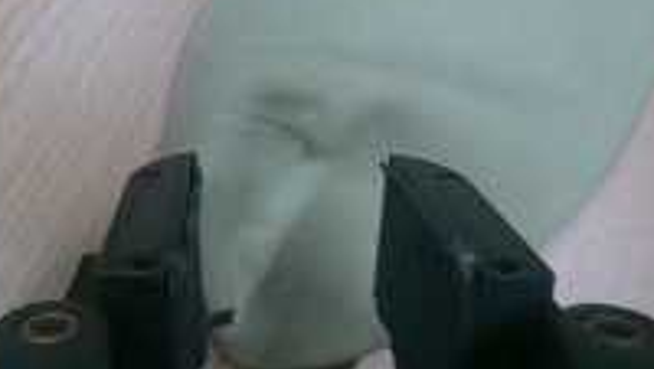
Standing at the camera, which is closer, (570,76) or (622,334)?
(622,334)

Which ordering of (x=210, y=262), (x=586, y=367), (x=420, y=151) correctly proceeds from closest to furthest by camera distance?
(x=586, y=367)
(x=210, y=262)
(x=420, y=151)

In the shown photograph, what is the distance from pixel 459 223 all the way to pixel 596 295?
57mm

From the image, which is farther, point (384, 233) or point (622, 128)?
point (622, 128)

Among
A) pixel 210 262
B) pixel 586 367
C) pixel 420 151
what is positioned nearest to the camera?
pixel 586 367

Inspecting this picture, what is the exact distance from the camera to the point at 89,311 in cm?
7.0

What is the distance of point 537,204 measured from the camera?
0.426 ft

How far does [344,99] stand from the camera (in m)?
0.121

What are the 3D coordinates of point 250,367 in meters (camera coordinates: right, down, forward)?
(-0.012, 0.029, 0.112)

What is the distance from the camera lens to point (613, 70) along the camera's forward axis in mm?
142

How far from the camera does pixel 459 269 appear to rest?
0.249 ft

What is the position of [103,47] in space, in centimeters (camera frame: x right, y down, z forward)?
(-4.2, -2.6, 12.7)

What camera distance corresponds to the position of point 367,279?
0.104 m

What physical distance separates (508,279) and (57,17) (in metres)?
0.096

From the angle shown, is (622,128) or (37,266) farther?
(622,128)

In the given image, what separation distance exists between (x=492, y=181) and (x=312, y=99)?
35 mm

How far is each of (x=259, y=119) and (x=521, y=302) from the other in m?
0.059

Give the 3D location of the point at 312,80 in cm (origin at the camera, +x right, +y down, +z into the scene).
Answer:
(-0.3, -1.8, 12.1)

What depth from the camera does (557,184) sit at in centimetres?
13.2

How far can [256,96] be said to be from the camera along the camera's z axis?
0.120 metres

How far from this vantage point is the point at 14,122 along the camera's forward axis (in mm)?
120

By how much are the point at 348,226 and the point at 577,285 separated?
0.152ft

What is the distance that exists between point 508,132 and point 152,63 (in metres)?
0.065
